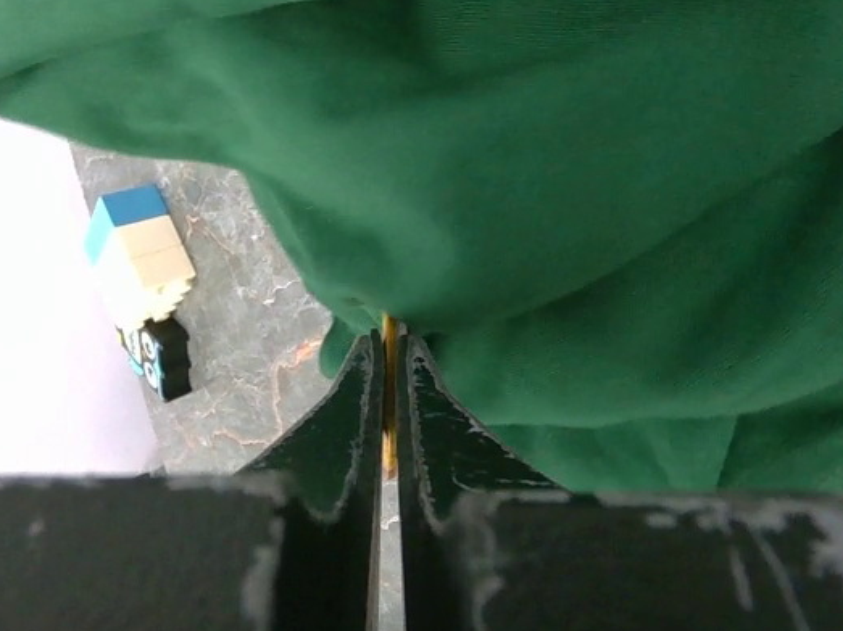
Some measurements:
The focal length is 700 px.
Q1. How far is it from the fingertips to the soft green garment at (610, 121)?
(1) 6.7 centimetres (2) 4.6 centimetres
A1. 1

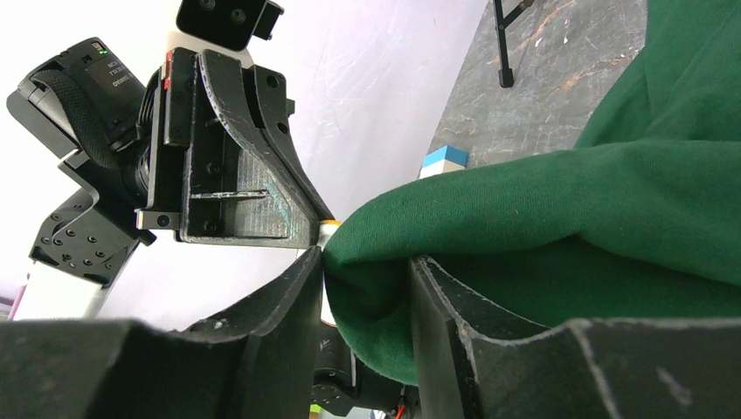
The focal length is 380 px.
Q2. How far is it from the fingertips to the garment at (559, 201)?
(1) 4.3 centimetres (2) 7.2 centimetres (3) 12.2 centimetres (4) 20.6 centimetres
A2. 2

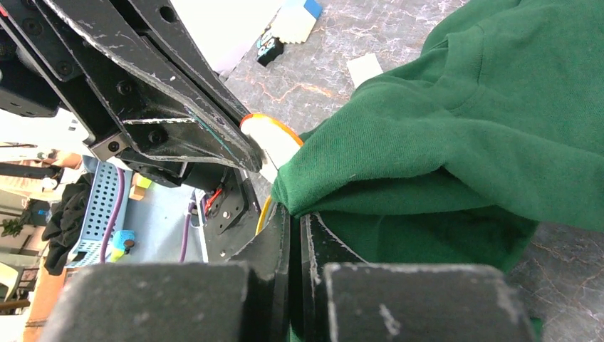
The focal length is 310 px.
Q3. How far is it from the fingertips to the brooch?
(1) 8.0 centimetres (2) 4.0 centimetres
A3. 2

